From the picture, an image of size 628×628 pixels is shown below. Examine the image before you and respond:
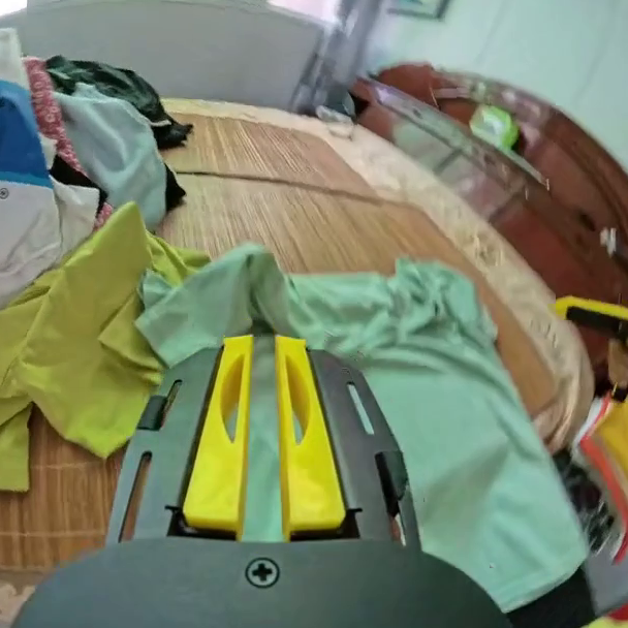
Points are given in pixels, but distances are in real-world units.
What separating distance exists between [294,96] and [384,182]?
2006 millimetres

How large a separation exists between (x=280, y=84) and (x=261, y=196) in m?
2.540

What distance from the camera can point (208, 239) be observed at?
0.596 meters

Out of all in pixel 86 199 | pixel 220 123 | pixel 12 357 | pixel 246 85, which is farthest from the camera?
pixel 246 85

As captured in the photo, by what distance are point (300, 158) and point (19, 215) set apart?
109.1 cm

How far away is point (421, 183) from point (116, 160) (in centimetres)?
139.5

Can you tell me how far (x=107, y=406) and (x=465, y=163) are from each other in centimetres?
180.0

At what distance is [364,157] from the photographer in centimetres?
153.3

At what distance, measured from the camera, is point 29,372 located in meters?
0.225

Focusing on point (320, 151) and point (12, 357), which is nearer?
point (12, 357)

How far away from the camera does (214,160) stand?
87.1cm

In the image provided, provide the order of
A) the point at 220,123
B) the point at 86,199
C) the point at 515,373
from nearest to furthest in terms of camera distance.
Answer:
1. the point at 86,199
2. the point at 515,373
3. the point at 220,123

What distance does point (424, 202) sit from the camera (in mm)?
1289

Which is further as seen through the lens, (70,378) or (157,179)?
(157,179)

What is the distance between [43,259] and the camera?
292mm

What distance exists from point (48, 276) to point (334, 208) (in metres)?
0.801

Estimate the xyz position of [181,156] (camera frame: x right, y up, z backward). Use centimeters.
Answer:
(-41.4, 53.4, -82.1)

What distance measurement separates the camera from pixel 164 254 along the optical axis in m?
0.453

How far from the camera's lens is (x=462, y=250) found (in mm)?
1104

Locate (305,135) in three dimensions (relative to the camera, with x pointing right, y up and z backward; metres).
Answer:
(-0.016, 1.005, -1.488)

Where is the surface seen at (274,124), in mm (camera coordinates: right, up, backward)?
(-184, 1081, -1460)

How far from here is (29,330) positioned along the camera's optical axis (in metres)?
0.244

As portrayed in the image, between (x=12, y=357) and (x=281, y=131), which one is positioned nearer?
(x=12, y=357)
